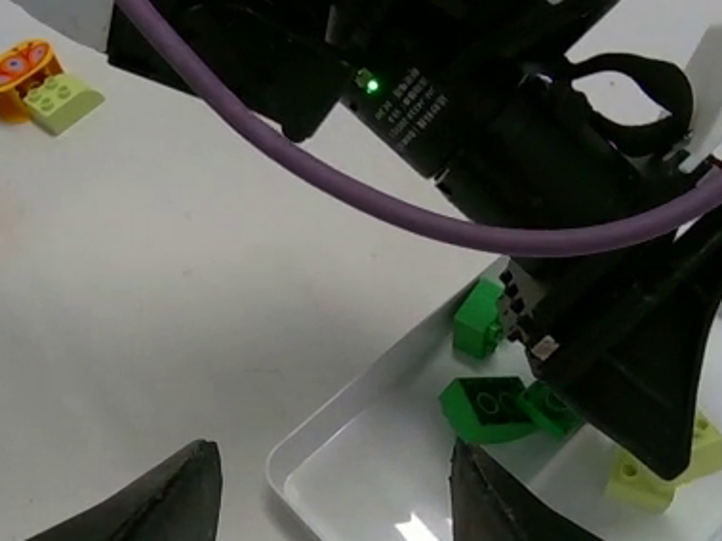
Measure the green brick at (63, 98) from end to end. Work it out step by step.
Actual size: about 4.6 cm
Endpoints: (35, 119), (85, 84)
Size in the image = sqrt((85 - 35)^2 + (119 - 84)^2) = 61 px
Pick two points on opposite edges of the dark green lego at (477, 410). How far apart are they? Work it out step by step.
Actual size: about 4.3 cm
Endpoints: (442, 410), (521, 410)
Size in the image = 521 - 442 = 79 px
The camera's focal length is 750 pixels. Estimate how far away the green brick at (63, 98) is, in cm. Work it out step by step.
Distance from the camera = focal length * actual size / size in the image = 750 * 4.6 / 61 = 56.6 cm
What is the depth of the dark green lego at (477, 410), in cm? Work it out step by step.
Distance from the camera = focal length * actual size / size in the image = 750 * 4.3 / 79 = 40.8 cm
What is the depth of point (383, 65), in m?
0.251
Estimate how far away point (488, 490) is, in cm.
11.5
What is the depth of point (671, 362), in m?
0.281
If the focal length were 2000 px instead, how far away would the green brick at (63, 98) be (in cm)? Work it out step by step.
Distance from the camera = focal length * actual size / size in the image = 2000 * 4.6 / 61 = 150.8 cm
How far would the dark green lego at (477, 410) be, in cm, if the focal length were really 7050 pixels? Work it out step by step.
Distance from the camera = focal length * actual size / size in the image = 7050 * 4.3 / 79 = 383.7 cm
